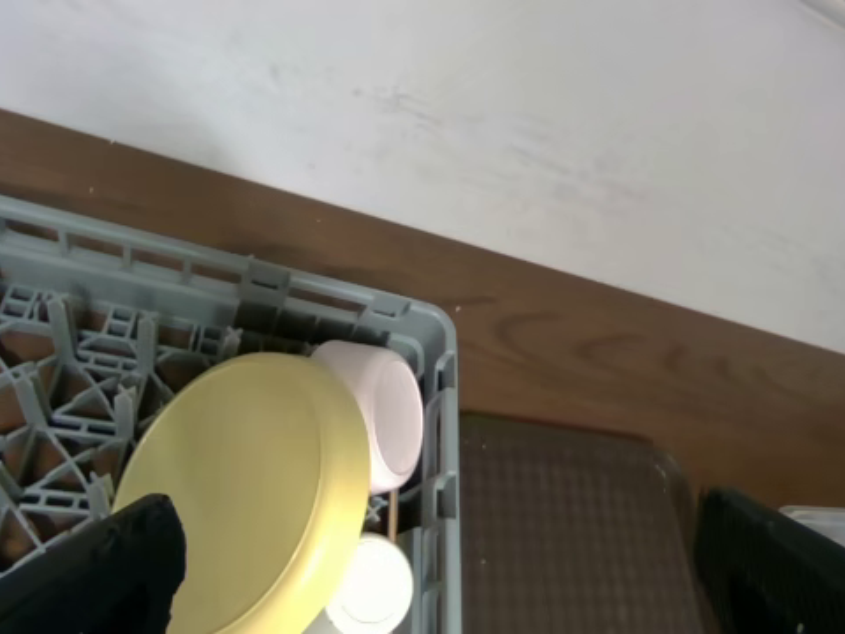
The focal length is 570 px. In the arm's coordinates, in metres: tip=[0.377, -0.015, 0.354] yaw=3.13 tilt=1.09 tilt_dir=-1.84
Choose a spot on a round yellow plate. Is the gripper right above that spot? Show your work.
Round yellow plate: pixel (254, 448)
Where the gripper would land: below the image
Gap right in the image ≈ 0.003 m
Gap up in the image ≈ 0.088 m
Image right, in the arm's axes = (cos(yaw), sin(yaw)) = (cos(3.13), sin(3.13)) = (-1.000, 0.012)
Image up, in the arm's axes = (-sin(yaw), cos(yaw)) = (-0.012, -1.000)
Move = gap right · image right + gap up · image up = 0.003 · (-1.000, 0.012) + 0.088 · (-0.012, -1.000) = (-0.004, -0.088) m
New position = tip + move = (0.377, -0.015) + (-0.004, -0.088) = (0.373, -0.103) m
Length of the move = √((-0.004)² + (-0.088)²) = 0.088 m
Lined up (within 0.02 m)? 0.088 ≥ 0.02, so no
